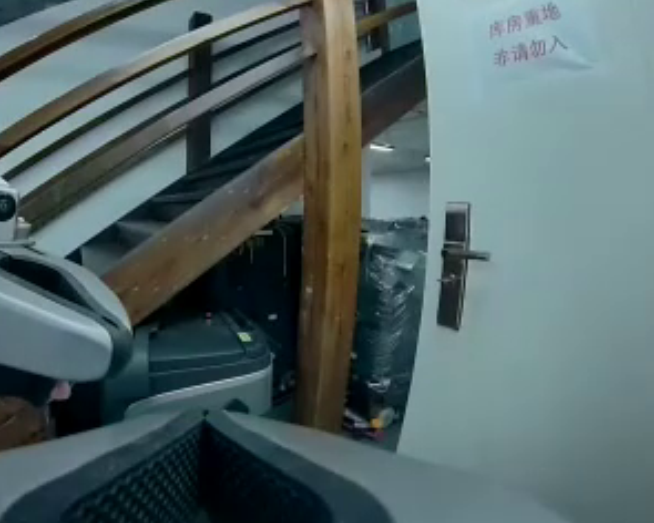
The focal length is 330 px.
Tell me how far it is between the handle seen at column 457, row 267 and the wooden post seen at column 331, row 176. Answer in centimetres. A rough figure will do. 51
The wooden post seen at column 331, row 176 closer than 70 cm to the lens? No.
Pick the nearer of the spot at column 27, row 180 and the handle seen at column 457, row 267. handle seen at column 457, row 267
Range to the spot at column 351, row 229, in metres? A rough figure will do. 1.27
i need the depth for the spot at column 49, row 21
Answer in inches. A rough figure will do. 57
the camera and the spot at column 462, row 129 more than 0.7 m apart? Yes.
